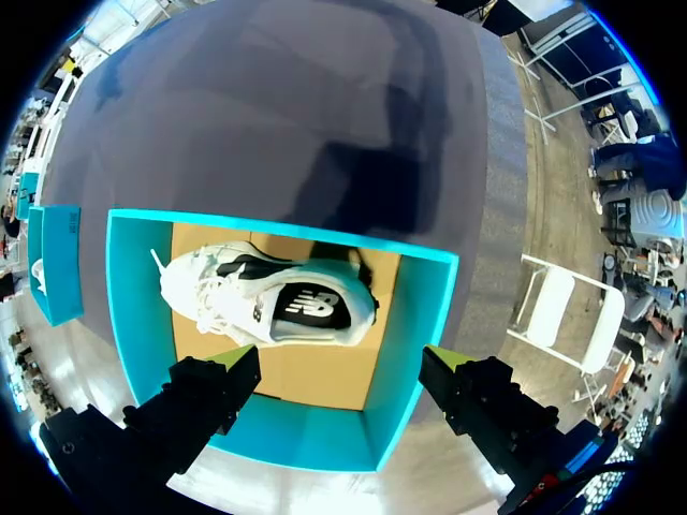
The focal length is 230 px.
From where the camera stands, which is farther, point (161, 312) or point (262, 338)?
point (161, 312)

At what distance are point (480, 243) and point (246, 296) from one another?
338 mm

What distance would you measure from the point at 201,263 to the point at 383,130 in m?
0.30

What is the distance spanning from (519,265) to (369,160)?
0.32 m

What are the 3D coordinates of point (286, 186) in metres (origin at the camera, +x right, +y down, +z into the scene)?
(-0.076, -0.105, 0.292)

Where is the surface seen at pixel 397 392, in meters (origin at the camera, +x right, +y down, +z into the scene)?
(0.064, 0.148, 0.224)

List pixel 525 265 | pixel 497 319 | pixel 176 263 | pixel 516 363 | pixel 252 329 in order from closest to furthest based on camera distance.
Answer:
pixel 252 329 < pixel 176 263 < pixel 497 319 < pixel 525 265 < pixel 516 363

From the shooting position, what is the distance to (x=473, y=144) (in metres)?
0.29

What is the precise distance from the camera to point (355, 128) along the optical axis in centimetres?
28.5

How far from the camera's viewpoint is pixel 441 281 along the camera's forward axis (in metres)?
0.18

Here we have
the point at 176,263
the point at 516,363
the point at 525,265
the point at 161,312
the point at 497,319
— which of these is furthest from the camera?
the point at 516,363

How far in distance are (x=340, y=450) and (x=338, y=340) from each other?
19.4 cm

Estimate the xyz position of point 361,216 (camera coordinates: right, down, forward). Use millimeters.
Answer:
(26, -63, 301)

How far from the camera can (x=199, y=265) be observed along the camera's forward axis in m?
0.23

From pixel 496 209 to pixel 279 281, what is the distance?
1.146ft

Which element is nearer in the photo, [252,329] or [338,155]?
[252,329]

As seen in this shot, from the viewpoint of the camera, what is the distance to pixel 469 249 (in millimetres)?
314

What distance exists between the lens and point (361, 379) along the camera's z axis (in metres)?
0.33

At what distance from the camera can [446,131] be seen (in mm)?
289

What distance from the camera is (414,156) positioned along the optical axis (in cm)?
29.3

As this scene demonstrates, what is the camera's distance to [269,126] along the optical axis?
27.8 centimetres

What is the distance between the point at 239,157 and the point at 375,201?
0.680ft

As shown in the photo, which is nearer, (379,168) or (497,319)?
(379,168)
